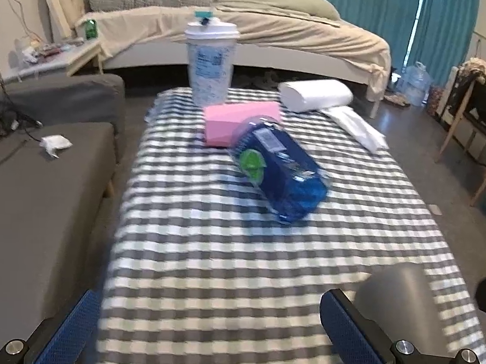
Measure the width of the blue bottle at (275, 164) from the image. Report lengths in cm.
6.1 cm
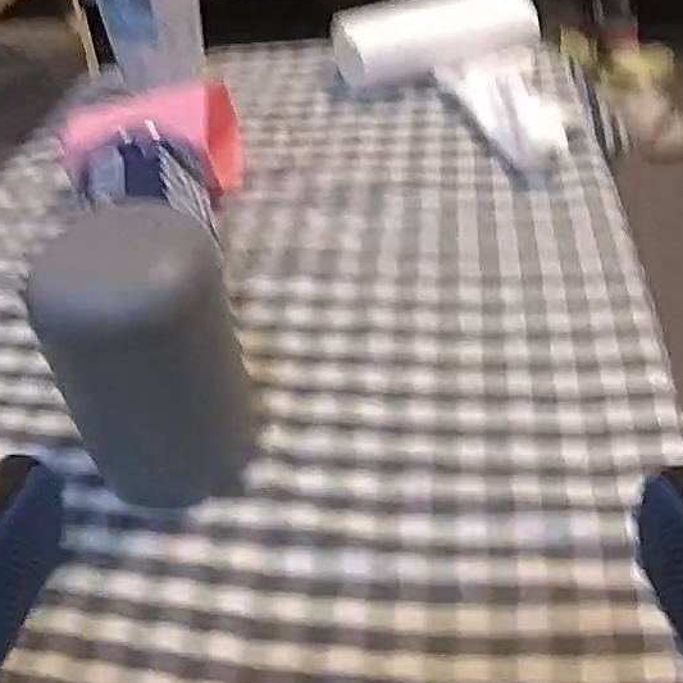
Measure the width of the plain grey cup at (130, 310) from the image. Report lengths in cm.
6.5 cm
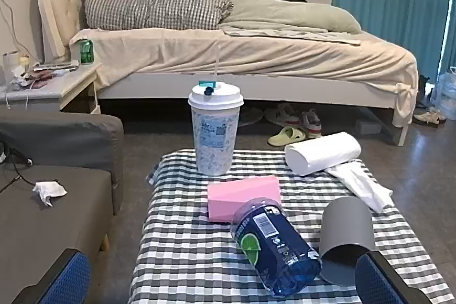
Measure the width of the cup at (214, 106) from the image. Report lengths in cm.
7.1 cm
